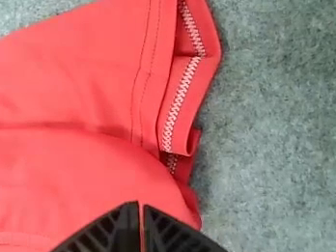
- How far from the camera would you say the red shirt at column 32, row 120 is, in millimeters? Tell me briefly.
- 250 mm from the camera.
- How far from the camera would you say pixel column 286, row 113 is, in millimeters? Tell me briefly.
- 251 mm from the camera.
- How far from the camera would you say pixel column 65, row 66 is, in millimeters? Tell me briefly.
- 250 mm from the camera.
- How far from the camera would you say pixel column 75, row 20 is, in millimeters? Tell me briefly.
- 250 mm from the camera.
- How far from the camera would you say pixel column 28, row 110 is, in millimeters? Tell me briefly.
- 251 mm from the camera.
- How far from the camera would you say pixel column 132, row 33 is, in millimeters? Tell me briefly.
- 244 mm from the camera.
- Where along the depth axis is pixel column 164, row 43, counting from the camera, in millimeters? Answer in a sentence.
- Pixel column 164, row 43 sits about 240 mm away.
